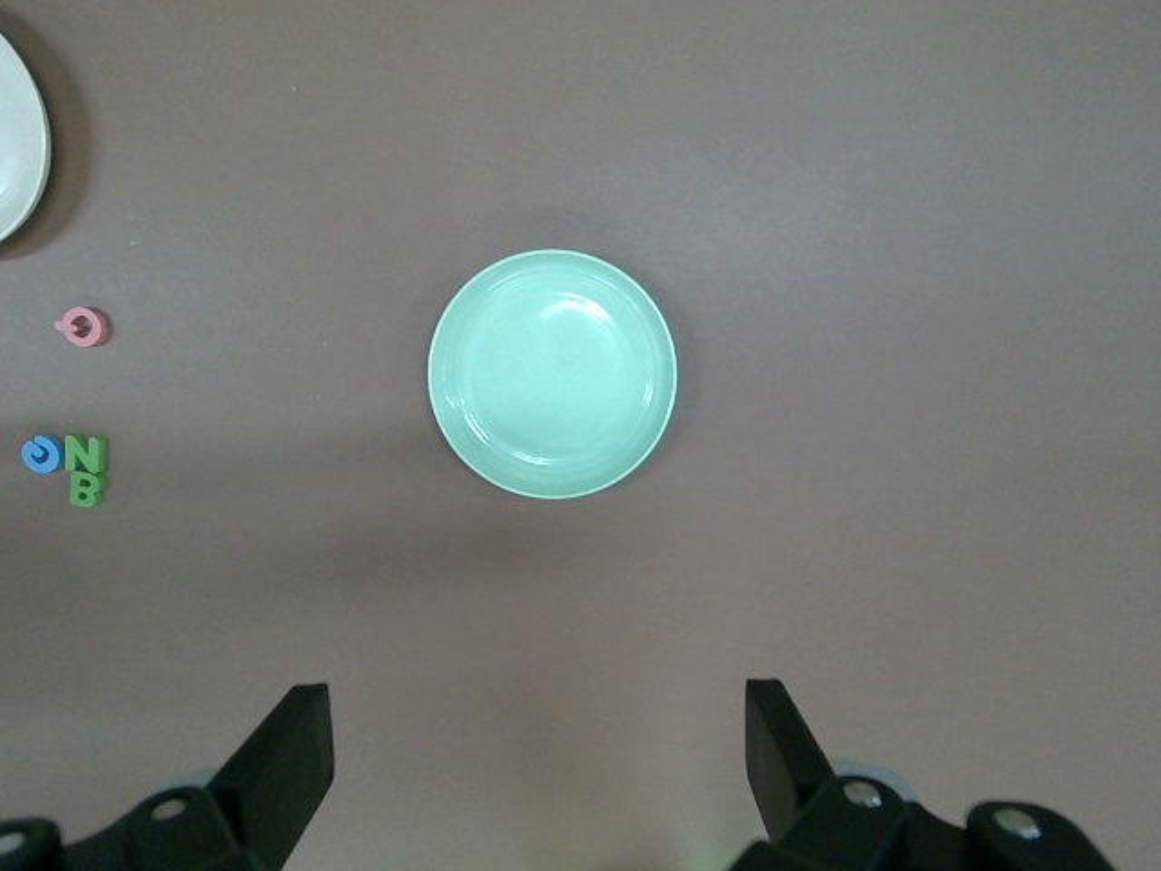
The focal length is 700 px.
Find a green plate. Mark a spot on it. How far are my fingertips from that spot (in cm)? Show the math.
Where the fingertips would meet: at (538, 694), depth ≈ 16.4 cm
Green plate: at (554, 374), depth ≈ 58.1 cm
Ahead = object depth − fingertip depth = 58.1 − 16.4 = 41.7 cm
Right of the fingertips ≈ -1.4 cm
Down from the fingertips ≈ -11.2 cm
Straight-line distance = √(ahead² + right² + down²) = √(41.7² + (-1.4)² + (-11.2)²) = 43.2 cm
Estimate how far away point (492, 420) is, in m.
0.587
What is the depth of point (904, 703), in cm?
62.7
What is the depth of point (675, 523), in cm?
60.3
